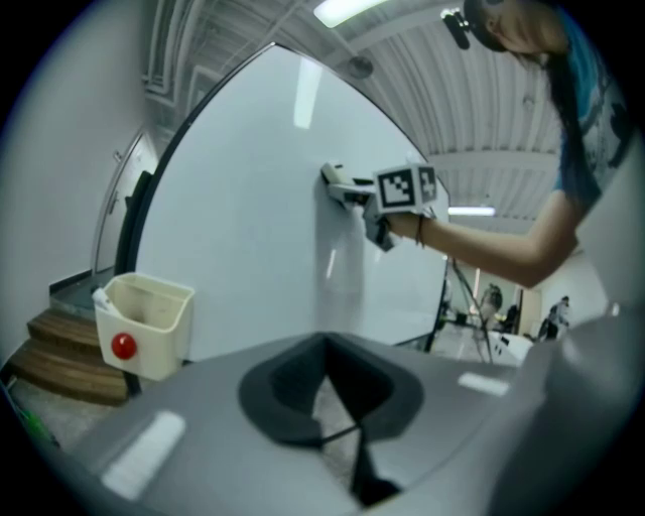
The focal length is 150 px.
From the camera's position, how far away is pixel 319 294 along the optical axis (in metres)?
0.330

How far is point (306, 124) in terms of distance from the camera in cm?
29.7

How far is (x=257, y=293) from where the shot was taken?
0.264m

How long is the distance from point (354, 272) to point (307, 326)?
17.0 centimetres

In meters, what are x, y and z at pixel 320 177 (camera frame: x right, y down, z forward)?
(-0.009, -0.182, 0.322)

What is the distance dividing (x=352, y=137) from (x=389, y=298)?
0.507 meters

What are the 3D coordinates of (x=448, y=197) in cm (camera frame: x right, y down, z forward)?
(85.1, -41.8, 83.1)

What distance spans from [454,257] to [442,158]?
2393 millimetres

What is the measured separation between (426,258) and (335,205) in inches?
20.56

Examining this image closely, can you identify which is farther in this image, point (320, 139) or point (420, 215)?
point (320, 139)

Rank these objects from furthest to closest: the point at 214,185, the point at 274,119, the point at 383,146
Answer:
the point at 383,146, the point at 274,119, the point at 214,185

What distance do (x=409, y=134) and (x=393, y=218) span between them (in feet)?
7.099

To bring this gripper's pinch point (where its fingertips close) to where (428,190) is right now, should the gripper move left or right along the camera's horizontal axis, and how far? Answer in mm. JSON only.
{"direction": "right", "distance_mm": 143}

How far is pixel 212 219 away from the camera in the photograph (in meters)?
0.221

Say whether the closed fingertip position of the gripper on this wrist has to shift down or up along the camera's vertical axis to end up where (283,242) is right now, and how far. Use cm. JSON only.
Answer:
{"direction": "up", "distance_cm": 8.3}

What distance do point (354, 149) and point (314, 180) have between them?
7.08 inches

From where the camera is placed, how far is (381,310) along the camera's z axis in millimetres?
444

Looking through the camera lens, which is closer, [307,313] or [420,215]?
[420,215]

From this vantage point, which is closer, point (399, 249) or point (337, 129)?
point (337, 129)

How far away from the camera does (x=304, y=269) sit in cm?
31.0

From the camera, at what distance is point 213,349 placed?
22.0cm

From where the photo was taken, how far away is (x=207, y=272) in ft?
0.721

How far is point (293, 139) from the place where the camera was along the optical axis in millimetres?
285

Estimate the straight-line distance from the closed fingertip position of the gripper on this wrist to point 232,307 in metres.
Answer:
0.220

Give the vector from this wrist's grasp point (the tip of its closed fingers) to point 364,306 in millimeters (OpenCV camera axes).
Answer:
(101, 82, 293)

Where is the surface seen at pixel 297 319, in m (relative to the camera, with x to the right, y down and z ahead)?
(-0.057, 0.131, 0.305)

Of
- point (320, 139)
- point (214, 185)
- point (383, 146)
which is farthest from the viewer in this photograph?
point (383, 146)
